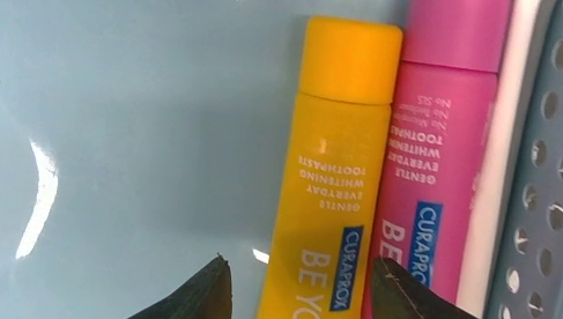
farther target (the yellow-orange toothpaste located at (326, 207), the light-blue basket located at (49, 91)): light-blue basket
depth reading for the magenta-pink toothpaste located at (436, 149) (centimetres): 14.3
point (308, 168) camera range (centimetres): 15.1
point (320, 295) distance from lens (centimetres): 16.2
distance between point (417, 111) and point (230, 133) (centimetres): 6.5
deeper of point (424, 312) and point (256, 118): point (256, 118)
